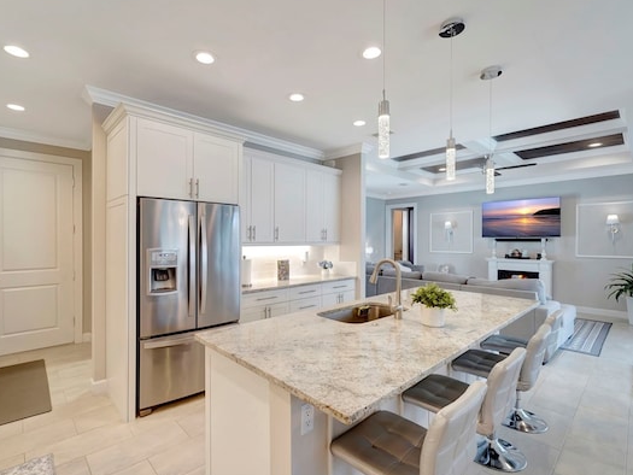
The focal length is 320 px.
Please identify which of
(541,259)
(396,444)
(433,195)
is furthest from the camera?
(433,195)

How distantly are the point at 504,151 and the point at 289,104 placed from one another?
3.80 metres

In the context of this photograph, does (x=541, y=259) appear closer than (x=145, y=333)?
No

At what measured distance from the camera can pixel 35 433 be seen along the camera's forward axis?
232 cm

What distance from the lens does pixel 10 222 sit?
12.4ft

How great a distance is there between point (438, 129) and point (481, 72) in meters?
1.40

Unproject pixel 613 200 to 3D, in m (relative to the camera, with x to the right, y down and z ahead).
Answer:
(5.45, -0.68, 6.43)

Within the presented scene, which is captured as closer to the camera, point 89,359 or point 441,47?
point 441,47

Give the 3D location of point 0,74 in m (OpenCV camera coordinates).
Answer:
(-2.55, -1.32, 2.44)

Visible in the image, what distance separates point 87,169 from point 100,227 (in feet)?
6.56

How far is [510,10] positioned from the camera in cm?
198

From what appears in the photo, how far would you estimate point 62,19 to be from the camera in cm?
189

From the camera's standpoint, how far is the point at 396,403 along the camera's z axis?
206 centimetres

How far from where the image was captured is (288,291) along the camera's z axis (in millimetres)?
3881

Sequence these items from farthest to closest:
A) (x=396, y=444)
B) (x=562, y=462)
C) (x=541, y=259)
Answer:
(x=541, y=259) → (x=562, y=462) → (x=396, y=444)

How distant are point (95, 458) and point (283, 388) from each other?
6.08 ft

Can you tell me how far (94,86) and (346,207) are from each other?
3.39m

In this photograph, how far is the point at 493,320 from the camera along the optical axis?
2246 millimetres

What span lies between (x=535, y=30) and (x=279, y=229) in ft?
9.82

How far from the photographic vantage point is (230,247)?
3.13 m

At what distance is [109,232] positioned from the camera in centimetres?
289

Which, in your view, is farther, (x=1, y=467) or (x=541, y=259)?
(x=541, y=259)

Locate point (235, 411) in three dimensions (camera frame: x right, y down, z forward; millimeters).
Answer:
(-409, 868, 1586)
